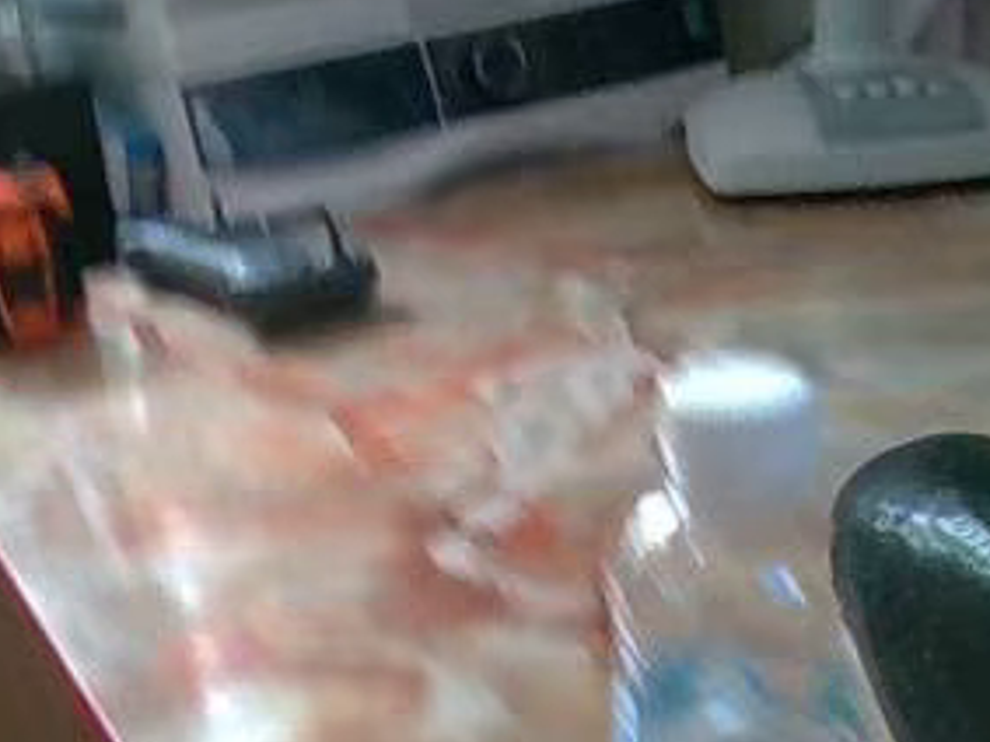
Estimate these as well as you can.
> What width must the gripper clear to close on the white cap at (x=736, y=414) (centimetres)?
3.0 centimetres.
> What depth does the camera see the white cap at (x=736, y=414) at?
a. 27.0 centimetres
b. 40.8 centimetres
a. 27.0 centimetres
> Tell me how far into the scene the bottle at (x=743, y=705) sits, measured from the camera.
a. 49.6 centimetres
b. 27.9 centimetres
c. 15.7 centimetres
b. 27.9 centimetres
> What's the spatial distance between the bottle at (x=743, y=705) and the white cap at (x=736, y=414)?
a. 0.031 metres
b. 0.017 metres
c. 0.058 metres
c. 0.058 metres
